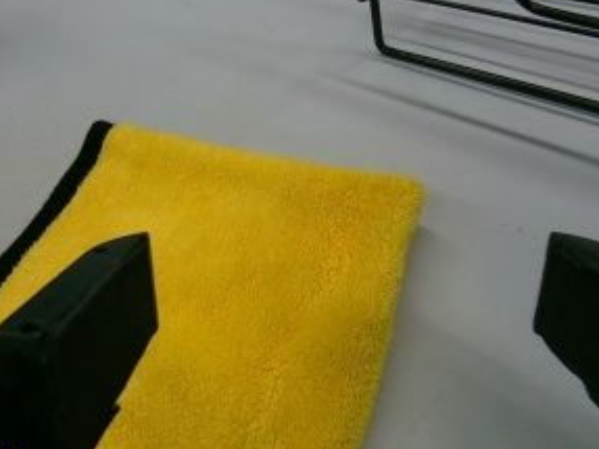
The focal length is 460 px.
depth separation the point at <211, 308> to the point at <15, 201>: 2.7 inches
distance the cloth seen at <261, 287> to the point at <15, 201>: 5.8 inches
more distant of the point at <339, 163> / the cloth seen at <261, 287>: the point at <339, 163>
Euclidean distance the point at <211, 308> to the point at <1, 241>: 4.8 inches
camera range to the point at <19, 312>: 2.6 inches
camera-nearest of the point at <107, 285> and the point at <1, 241>: the point at <107, 285>
